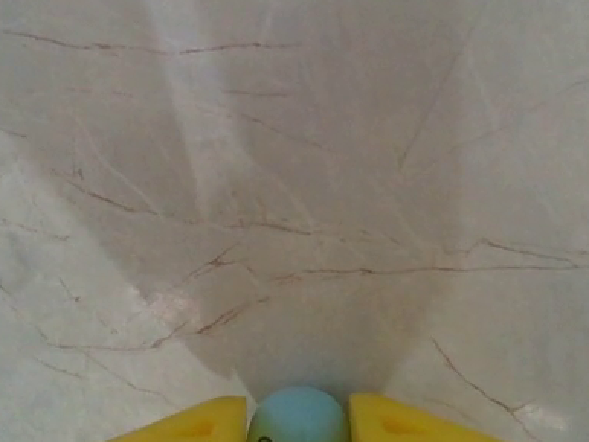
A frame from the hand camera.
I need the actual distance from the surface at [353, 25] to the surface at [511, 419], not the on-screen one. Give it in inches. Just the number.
2.5

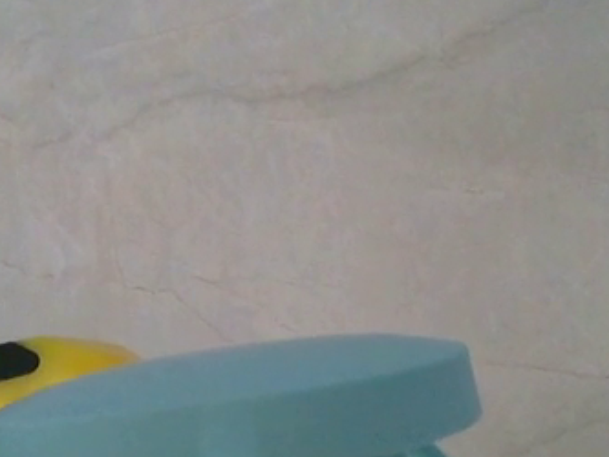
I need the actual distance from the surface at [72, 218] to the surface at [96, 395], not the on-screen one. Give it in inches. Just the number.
15.4

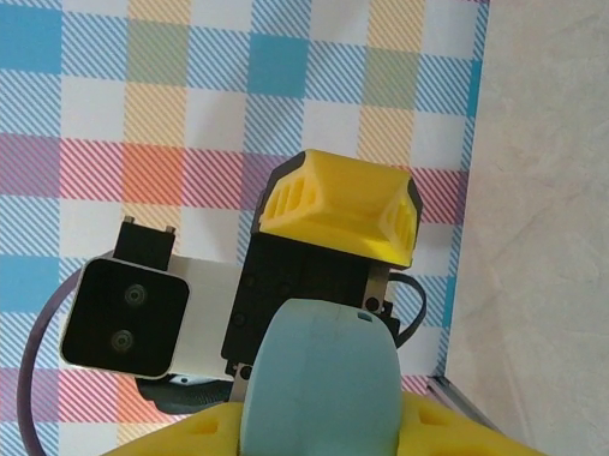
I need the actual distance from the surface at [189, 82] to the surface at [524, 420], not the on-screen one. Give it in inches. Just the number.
24.9

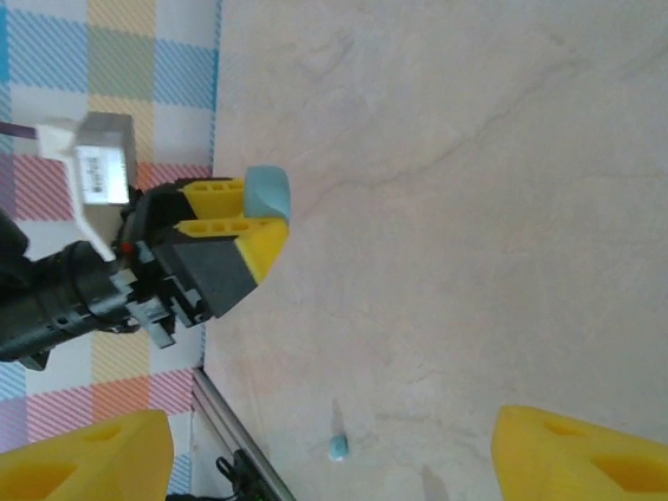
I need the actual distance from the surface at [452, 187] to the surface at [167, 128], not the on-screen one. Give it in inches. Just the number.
20.6

